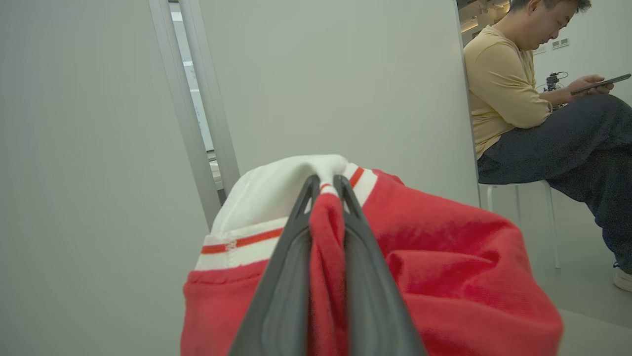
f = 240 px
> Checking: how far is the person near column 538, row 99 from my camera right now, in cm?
about 89.5 cm
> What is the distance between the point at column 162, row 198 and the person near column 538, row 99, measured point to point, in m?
about 1.271 m
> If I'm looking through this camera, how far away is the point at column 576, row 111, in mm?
about 773 mm
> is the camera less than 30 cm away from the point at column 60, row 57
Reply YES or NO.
NO
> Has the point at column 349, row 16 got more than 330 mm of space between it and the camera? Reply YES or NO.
YES
